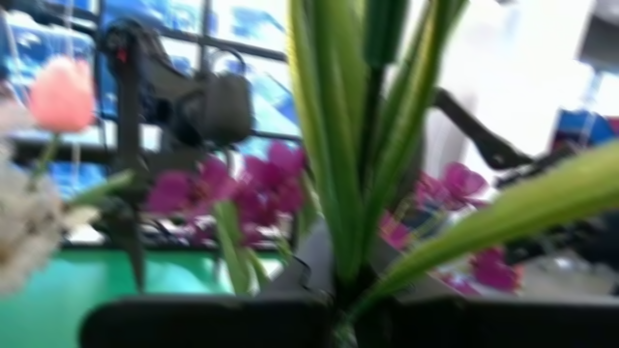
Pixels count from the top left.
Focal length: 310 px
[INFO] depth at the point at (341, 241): 78 millimeters
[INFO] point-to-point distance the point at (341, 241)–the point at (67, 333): 492 millimeters
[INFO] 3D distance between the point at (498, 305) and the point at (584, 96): 3852 millimeters
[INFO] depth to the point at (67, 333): 399 millimeters
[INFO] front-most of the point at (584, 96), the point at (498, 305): the point at (498, 305)
